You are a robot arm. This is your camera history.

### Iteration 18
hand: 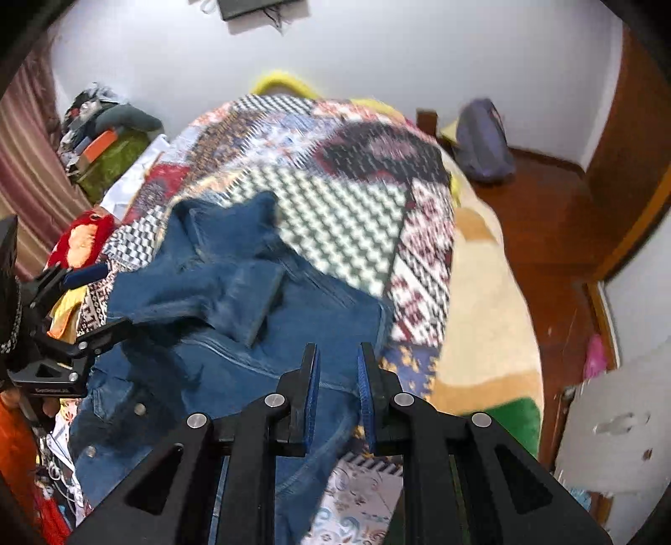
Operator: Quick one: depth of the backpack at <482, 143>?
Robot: 40.1 inches

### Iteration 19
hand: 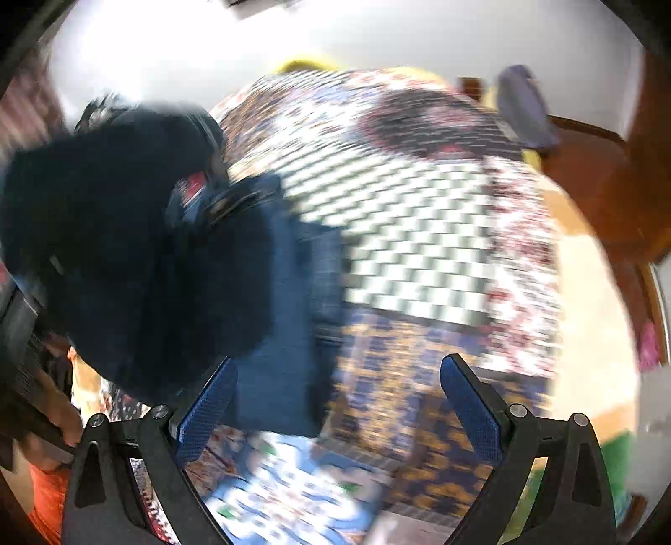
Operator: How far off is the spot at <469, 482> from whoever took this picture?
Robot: 5.1 inches
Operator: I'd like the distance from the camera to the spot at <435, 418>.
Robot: 6.6 inches
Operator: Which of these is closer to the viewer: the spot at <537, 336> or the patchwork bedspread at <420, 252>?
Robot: The spot at <537, 336>
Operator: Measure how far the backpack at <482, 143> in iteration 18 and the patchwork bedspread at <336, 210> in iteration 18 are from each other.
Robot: 45.8 inches
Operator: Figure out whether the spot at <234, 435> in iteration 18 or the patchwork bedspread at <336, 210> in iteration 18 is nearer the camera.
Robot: The spot at <234, 435> in iteration 18
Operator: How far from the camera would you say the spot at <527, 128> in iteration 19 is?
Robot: 31.1 inches
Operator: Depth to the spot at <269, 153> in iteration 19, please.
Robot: 13.1 inches
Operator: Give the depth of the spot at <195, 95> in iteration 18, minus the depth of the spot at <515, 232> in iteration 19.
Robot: 33.8 inches
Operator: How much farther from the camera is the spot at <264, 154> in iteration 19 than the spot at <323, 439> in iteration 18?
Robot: 5.7 inches
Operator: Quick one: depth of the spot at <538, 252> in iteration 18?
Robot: 35.9 inches
